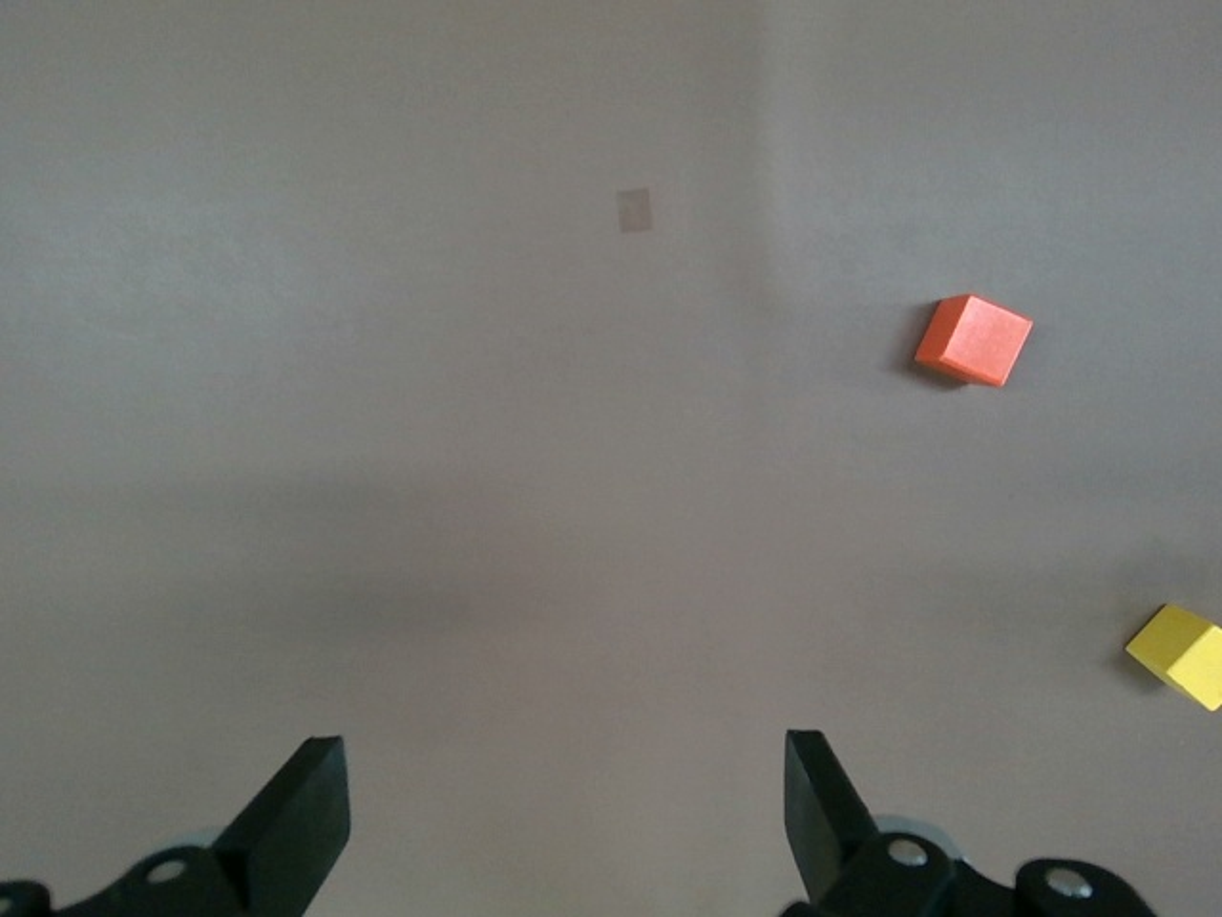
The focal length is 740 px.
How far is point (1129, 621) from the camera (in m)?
0.57
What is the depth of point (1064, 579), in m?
0.57
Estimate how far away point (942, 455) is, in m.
0.56
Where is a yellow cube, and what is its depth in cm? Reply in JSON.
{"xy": [1180, 652], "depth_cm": 53.7}
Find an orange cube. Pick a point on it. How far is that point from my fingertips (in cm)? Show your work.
Where the fingertips would meet: pixel (570, 746), depth: about 16.4 cm
Orange cube: pixel (972, 339), depth: about 49.8 cm
Forward = object depth - fingertip depth = 49.8 - 16.4 = 33.4 cm
Right of the fingertips: about 25.1 cm
Down from the fingertips: about -14.9 cm
Distance = sqrt(forward^2 + right^2 + down^2) = sqrt(33.4^2 + 25.1^2 + (-14.9)^2) = 44.4 cm
